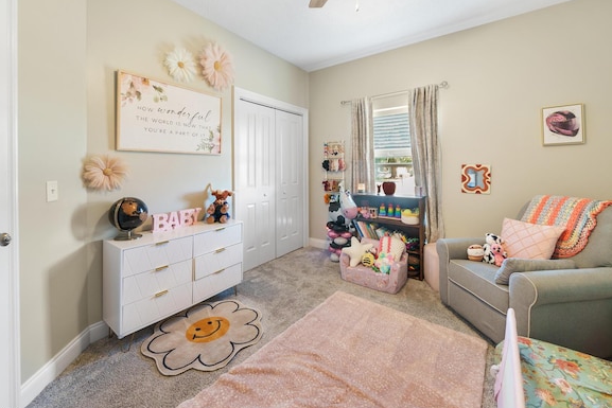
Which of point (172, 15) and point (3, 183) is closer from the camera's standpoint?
point (3, 183)

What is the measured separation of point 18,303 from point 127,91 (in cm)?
151

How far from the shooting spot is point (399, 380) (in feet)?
4.61

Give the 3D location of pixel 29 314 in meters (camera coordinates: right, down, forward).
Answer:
(-1.45, 0.58, 1.39)

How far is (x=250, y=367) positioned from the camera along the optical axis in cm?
149

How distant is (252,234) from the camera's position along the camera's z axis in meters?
3.20

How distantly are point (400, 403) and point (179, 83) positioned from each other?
2.80 meters

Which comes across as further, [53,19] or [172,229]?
[172,229]

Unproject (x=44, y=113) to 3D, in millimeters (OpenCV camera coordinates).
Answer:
(-1411, -485, 1447)

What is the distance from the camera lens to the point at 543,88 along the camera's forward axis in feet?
7.80

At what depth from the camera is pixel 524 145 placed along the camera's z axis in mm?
2477

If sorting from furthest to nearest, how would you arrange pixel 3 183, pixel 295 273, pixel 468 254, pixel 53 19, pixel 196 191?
pixel 295 273 → pixel 196 191 → pixel 468 254 → pixel 53 19 → pixel 3 183

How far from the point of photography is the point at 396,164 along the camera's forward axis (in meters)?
3.24

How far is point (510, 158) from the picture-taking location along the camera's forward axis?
255 centimetres

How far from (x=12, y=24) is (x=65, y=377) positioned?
5.99 feet

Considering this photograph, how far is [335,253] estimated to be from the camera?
11.1 feet

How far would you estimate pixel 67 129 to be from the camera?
1602 mm

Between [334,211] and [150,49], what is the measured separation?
8.65 feet

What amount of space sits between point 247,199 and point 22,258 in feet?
6.40

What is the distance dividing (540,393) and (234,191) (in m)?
2.71

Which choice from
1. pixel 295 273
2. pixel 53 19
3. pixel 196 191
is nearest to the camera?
pixel 53 19

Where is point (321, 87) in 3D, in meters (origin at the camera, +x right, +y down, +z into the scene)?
(0.24, -1.68, 3.78)

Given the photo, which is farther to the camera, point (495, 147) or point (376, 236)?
point (376, 236)
